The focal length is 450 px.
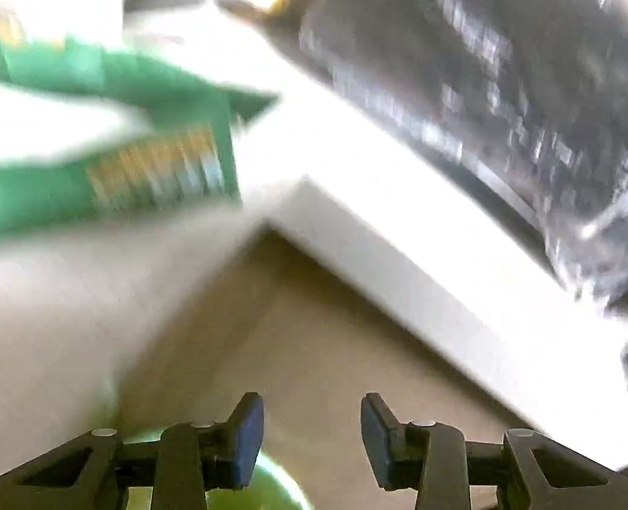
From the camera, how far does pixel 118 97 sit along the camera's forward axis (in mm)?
246

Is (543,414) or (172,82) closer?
(172,82)

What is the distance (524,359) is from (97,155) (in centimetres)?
34.4

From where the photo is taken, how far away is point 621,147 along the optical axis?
34.6cm

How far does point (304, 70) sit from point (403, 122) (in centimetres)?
11.8

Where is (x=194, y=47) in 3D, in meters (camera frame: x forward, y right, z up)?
(0.369, -0.107, 0.191)

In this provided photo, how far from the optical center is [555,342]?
0.395 metres

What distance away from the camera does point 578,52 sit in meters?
0.321

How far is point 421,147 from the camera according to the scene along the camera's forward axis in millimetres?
429

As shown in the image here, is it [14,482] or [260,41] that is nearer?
[14,482]

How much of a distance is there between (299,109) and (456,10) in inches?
6.78

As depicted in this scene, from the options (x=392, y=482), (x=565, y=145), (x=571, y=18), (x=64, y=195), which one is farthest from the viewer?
(x=565, y=145)

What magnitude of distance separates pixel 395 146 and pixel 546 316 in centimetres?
23.3

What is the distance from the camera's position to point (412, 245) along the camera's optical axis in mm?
336

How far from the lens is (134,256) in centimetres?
20.0

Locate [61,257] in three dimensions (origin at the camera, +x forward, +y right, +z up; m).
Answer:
(0.177, -0.112, 0.001)

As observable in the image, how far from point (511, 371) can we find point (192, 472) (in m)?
0.333

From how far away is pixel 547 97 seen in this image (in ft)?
1.168

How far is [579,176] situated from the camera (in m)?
0.380

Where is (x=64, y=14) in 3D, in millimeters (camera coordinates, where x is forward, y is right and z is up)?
(234, -164, 165)

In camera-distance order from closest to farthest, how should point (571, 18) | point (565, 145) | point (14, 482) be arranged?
point (14, 482) → point (571, 18) → point (565, 145)

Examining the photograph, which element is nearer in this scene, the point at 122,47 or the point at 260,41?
the point at 122,47

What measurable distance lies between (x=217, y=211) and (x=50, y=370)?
5.16 inches
